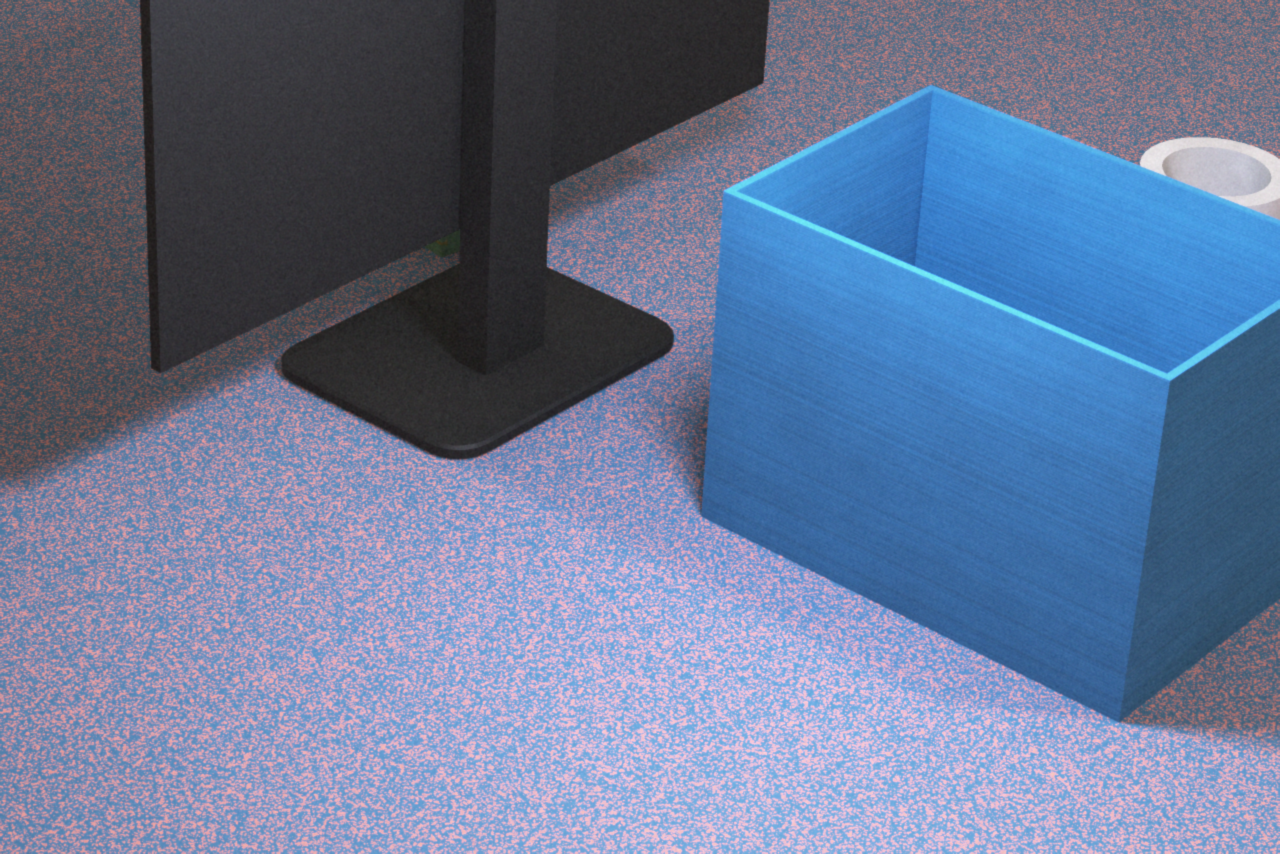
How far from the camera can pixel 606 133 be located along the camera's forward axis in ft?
7.230

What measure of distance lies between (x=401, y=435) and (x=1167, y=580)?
50.3cm

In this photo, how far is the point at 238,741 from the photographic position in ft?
6.002

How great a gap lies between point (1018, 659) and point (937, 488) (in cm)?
10.7

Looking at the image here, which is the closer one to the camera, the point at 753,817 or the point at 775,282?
the point at 753,817

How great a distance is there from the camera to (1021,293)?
2.072 meters

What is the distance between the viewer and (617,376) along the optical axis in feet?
7.123

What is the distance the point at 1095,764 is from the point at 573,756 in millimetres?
284

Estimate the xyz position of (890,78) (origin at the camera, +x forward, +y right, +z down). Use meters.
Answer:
(2.585, 0.191, -0.265)

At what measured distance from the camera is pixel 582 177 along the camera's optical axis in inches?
95.23

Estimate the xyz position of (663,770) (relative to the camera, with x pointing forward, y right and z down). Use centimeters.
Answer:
(182.6, 1.3, 18.5)

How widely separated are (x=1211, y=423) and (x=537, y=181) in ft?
1.624

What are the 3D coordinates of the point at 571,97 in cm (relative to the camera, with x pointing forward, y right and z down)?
(216.0, -4.4, -20.9)

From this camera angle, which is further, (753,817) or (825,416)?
(825,416)

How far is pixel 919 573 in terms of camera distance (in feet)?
6.369

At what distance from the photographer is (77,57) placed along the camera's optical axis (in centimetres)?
254.8

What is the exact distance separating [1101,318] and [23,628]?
661mm

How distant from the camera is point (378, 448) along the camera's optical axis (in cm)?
209.3

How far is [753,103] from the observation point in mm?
2536

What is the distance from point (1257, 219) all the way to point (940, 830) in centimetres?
40.9
